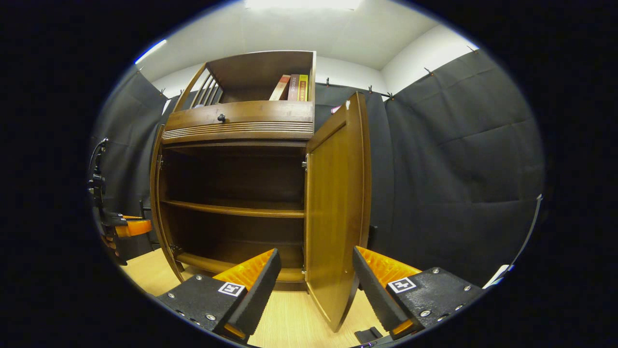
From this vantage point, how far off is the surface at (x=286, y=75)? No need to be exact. The surface at (x=286, y=75) sits about 62 cm away.
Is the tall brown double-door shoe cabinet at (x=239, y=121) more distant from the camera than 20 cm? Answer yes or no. yes
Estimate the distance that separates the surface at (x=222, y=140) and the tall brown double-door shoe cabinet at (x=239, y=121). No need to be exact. They're about 9 cm apart.
